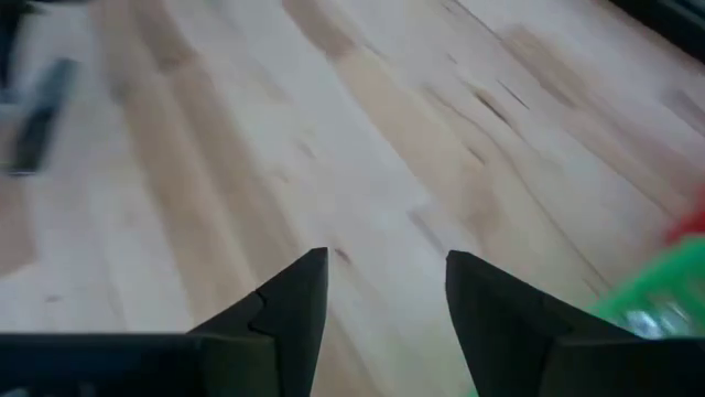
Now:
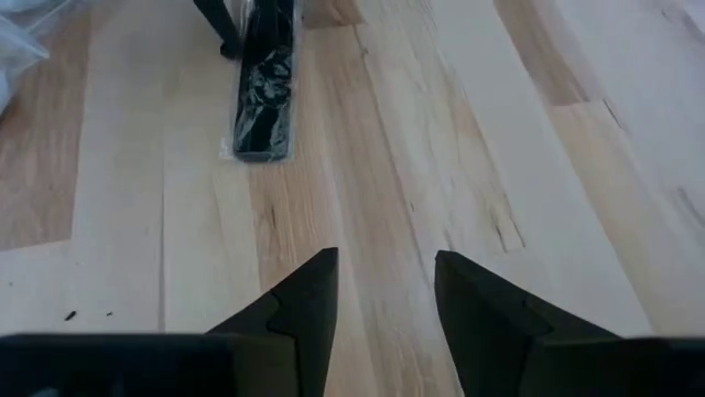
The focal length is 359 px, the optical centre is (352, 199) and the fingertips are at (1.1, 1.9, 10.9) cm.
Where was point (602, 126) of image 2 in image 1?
[367, 60]
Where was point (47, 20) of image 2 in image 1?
out of view
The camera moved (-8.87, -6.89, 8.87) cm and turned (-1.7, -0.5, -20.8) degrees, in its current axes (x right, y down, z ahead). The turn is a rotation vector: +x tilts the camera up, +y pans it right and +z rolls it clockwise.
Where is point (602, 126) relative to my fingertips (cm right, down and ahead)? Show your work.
Match in image 1: (367, 60)
Lens distortion: small
Corrected for the turn = (367, 60) rotated by (1.7, 0.5, 20.8) degrees = (421, 63)
Parallax in x = 421 - 602 = -181 px
Pixels from centre = 421 - 352 = 69 px
Depth = (focal length * move right - pixels from centre * move ahead) / parallax = (359 * (-8.87) - 69 * 8.87) / (-181) = (-3184.33 - 612.03) / (-181) = -3796.36 / (-181) = 21.0 cm
Right of the camera: about 14.8 cm
Down from the camera: about -4.3 cm
Offset = (right, down, depth) - fingertips = (14.8, -4.3, 21.0) - (1.1, 1.9, 10.9) = (13.7, -6.2, 10.1) cm
Between the fingers? no
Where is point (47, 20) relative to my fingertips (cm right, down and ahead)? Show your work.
Match in image 1: out of view, so can't triangulate
Estimated depth: about 21.6 cm
Right of the camera: about -18.5 cm
Down from the camera: about -10.9 cm
Offset = (right, down, depth) - fingertips = (-18.5, -10.9, 21.6) - (1.1, 1.9, 10.9) = (-19.6, -12.8, 10.7) cm
Between the fingers? no
